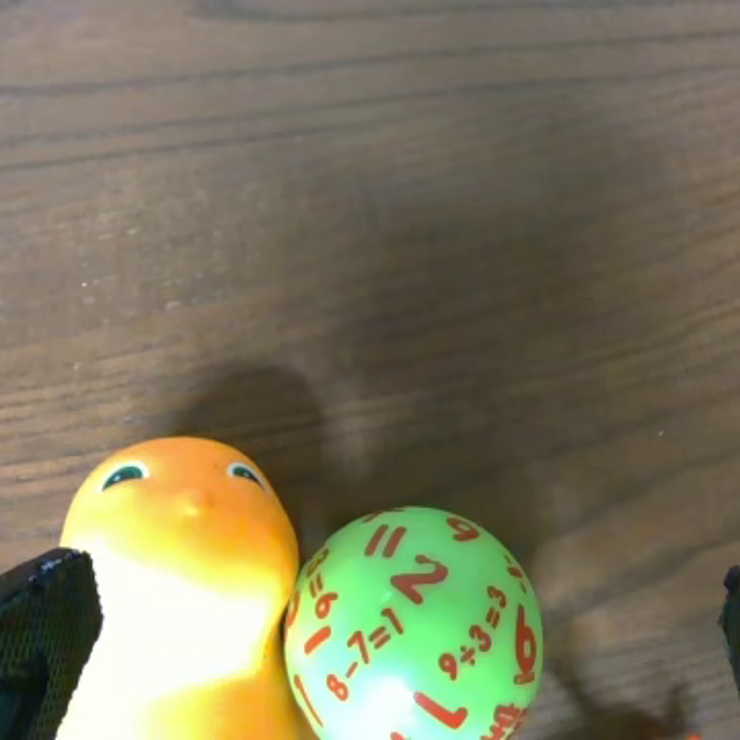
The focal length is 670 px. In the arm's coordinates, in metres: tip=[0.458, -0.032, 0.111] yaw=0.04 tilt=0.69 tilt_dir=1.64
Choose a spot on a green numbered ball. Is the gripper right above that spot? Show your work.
Green numbered ball: at (414, 634)
Where the gripper would land: (411, 588)
Gap right in the picture ≈ 0.001 m
Gap up in the picture ≈ -0.010 m
Picture right, in the arm's axes = (cos(yaw), sin(yaw)) = (cos(0.04), sin(0.04)) = (0.999, 0.040)
Picture up, in the arm's axes = (-sin(yaw), cos(yaw)) = (-0.040, 0.999)
Move = gap right · picture right + gap up · picture up = 0.001 · (0.999, 0.040) + (-0.010) · (-0.040, 0.999) = (0.001, -0.010) m
Goal = tip + move = (0.458, -0.032) + (0.001, -0.010) = (0.459, -0.042) m
Distance to move = √(0.001² + (-0.010)²) = 0.010 m
Lined up (within 0.02 m)? 0.010 < 0.02, so yes
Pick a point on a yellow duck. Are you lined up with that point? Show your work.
Yellow duck: at (179, 525)
Where the gripper would land: (411, 588)
Gap right in the picture ≈ -0.054 m
Gap up in the picture ≈ 0.013 m
Picture right, in the arm's axes = (cos(yaw), sin(yaw)) = (cos(0.04), sin(0.04)) = (0.999, 0.040)
Picture up, in the arm's axes = (-sin(yaw), cos(yaw)) = (-0.040, 0.999)
Move = gap right · picture right + gap up · picture up = -0.054 · (0.999, 0.040) + 0.013 · (-0.040, 0.999) = (-0.054, 0.011) m
Goal = tip + move = (0.458, -0.032) + (-0.054, 0.011) = (0.404, -0.021) m
Distance to move = √((-0.054)² + 0.011²) = 0.055 m
Lined up (within 0.02 m)? 0.055 ≥ 0.02, so no
